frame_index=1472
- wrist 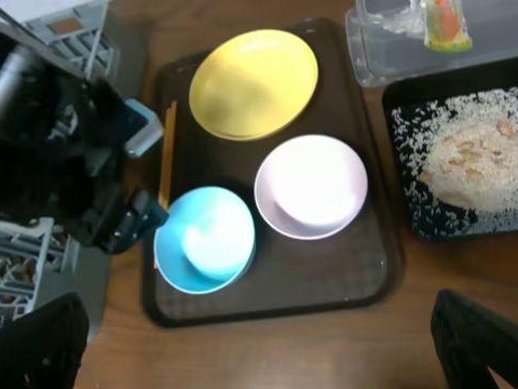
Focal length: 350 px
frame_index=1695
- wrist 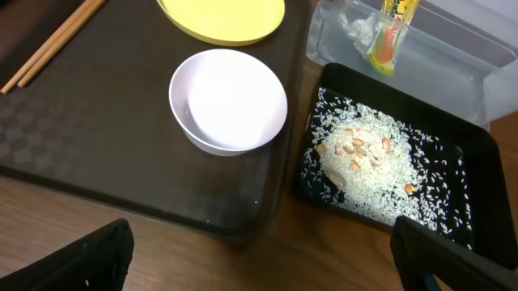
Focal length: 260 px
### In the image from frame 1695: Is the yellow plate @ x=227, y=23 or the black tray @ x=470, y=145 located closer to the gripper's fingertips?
yellow plate

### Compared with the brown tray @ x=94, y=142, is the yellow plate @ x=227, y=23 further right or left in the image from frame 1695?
right

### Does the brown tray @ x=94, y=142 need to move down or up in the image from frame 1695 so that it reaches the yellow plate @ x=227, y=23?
up

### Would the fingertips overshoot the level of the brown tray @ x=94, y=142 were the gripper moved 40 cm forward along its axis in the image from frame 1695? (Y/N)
Y.

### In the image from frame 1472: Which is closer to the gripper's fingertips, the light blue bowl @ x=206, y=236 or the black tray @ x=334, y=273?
black tray

